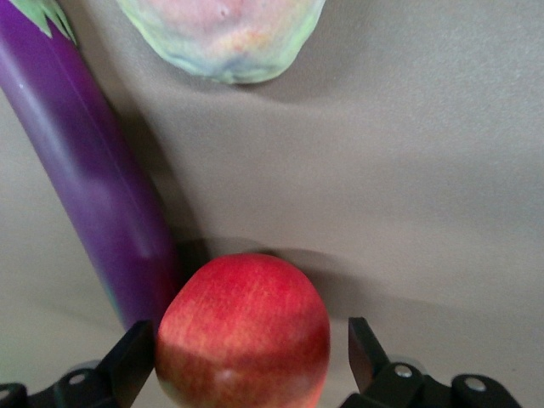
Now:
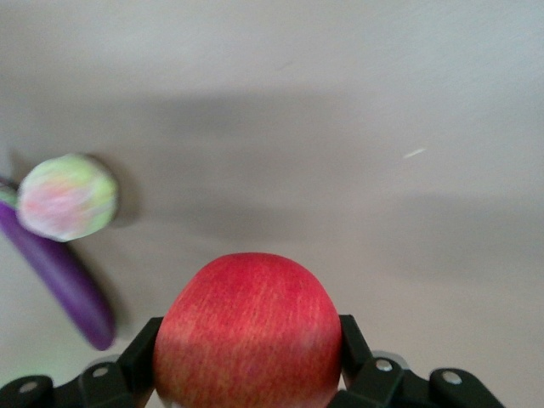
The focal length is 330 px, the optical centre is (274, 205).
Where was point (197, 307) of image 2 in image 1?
moved
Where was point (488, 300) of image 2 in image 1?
out of view
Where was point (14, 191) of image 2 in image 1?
out of view
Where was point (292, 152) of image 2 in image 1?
out of view
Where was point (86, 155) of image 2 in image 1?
out of view
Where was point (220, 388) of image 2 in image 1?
moved
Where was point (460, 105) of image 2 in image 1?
out of view
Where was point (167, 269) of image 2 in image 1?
[376, 208]
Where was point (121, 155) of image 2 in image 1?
out of view
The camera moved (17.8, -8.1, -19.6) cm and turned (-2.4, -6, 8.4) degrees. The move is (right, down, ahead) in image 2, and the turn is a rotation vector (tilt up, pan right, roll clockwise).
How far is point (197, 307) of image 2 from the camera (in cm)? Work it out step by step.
Same point in image 1: it moved, so can't triangulate
Depth ≈ 12.3 cm
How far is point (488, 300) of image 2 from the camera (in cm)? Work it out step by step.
Same point in image 1: out of view, so can't triangulate
Depth ≈ 27.7 cm
